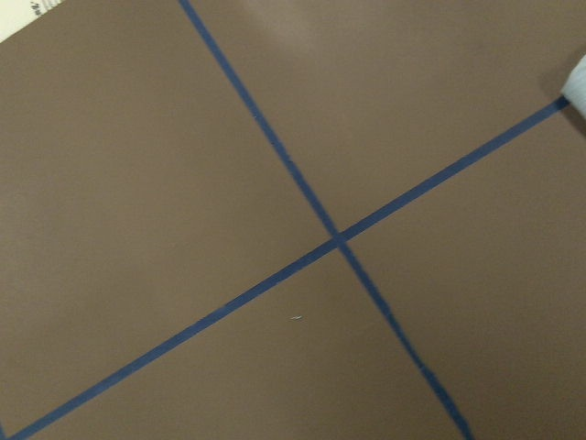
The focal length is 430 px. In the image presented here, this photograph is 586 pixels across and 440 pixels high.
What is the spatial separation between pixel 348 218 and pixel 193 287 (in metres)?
0.166

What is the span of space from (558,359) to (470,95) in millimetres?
251

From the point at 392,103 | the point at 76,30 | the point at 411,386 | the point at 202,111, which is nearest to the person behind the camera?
the point at 411,386

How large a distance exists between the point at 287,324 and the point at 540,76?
0.337m

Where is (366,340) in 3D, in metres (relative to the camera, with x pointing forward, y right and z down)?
(0.391, 0.067, 0.108)

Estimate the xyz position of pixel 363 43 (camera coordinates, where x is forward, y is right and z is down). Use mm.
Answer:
(433, 72, -182)

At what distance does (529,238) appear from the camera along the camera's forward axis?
38.3cm

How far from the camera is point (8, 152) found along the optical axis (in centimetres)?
47.3

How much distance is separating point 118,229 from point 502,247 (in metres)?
0.374

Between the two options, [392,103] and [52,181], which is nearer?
[392,103]

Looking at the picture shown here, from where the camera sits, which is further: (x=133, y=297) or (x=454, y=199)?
(x=133, y=297)

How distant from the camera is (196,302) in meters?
0.417

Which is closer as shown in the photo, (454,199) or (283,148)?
(454,199)

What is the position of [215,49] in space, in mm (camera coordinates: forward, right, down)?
(456, -83, -186)

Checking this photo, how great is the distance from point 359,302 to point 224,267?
5.28 inches

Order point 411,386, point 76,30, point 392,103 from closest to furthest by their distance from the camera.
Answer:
point 411,386 → point 392,103 → point 76,30

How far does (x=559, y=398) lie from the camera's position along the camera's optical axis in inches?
14.20

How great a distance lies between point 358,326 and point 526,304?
0.487ft

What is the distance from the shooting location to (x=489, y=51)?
41.4 cm

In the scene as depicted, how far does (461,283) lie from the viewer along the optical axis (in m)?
0.386

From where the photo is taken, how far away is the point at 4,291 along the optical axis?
449 mm

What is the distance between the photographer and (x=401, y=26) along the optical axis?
430mm

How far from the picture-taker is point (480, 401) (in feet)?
1.213
